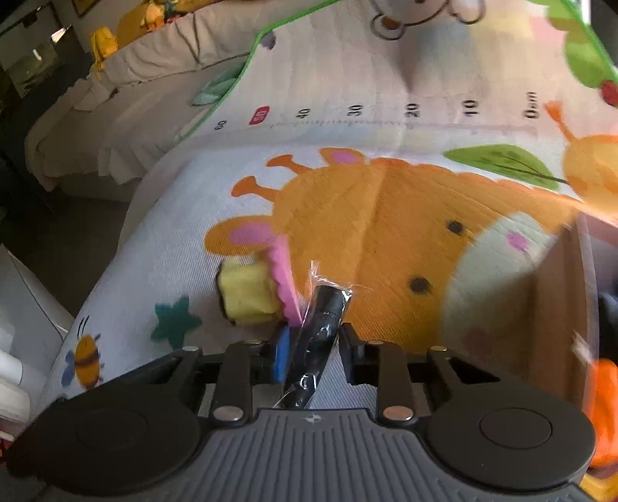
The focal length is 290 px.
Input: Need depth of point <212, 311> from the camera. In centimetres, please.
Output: Close to 19.3 centimetres.
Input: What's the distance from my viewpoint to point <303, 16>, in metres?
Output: 0.429 metres.
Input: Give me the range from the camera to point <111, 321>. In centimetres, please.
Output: I'd say 19.6 centimetres.
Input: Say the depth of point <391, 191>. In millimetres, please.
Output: The camera is 233 millimetres from point <391, 191>.
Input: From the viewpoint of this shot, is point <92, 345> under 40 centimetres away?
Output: Yep.
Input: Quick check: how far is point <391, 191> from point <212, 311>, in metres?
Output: Best guess: 0.171 metres.
